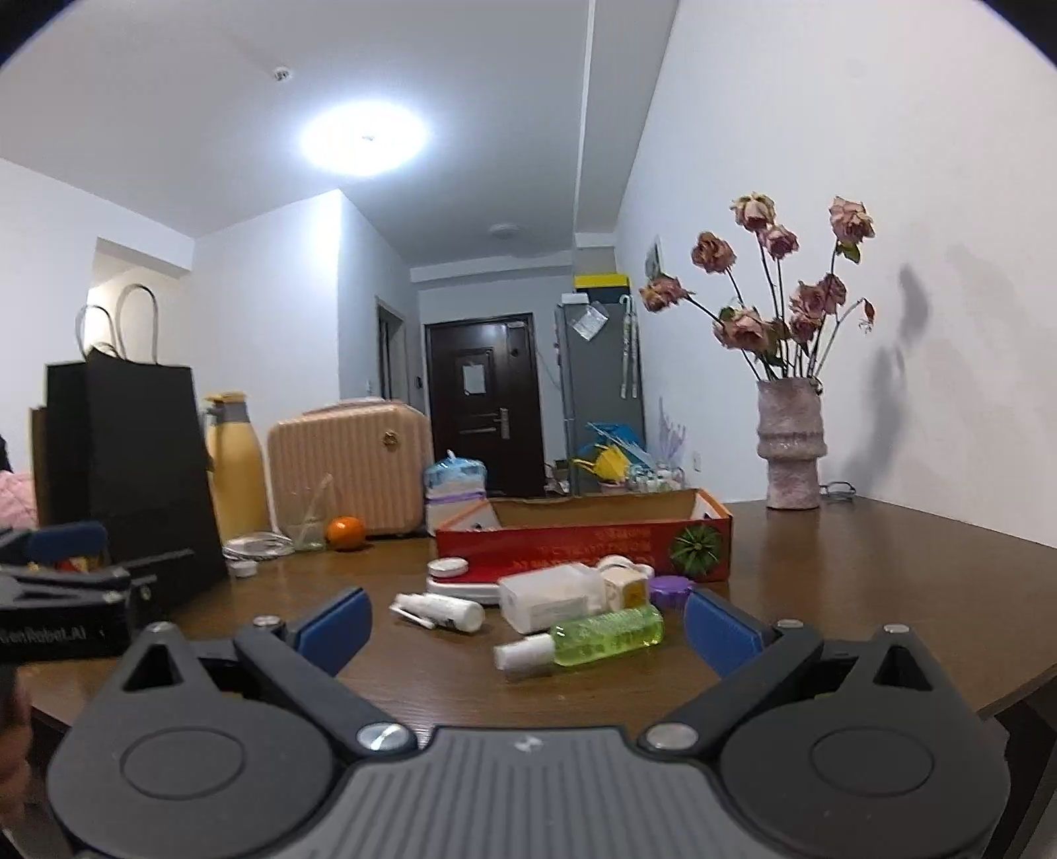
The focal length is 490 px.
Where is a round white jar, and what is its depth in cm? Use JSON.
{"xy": [448, 566], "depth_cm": 50.4}
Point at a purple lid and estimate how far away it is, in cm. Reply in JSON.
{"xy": [671, 587], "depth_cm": 44.5}
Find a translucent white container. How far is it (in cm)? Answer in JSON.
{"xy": [551, 595], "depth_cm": 41.2}
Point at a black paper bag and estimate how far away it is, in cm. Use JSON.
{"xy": [133, 462], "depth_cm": 44.3}
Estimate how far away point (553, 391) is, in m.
5.023
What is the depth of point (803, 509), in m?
0.790
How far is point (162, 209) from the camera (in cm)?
226.8
